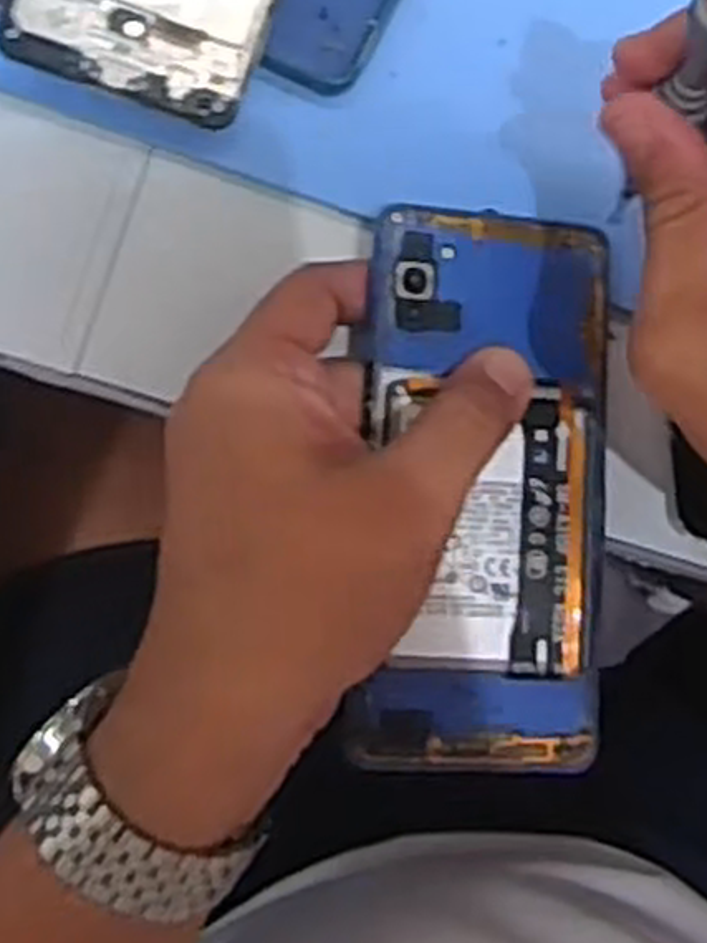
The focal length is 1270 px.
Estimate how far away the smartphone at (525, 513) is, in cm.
36.7
